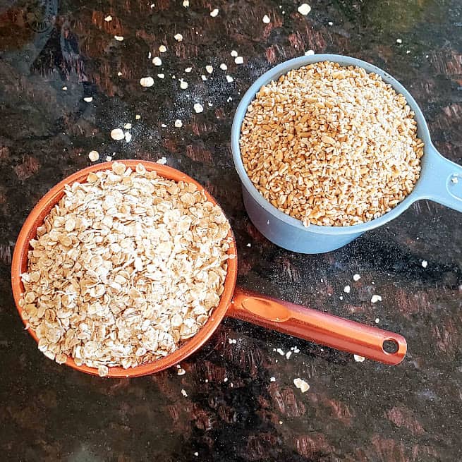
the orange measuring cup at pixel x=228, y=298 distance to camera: 13.1 in
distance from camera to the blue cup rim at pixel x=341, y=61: 14.4 in
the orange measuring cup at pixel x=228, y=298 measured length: 6.6 in
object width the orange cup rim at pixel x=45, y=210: 3.7 in
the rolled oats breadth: 3.5 in
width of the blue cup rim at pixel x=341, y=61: 3.5 in
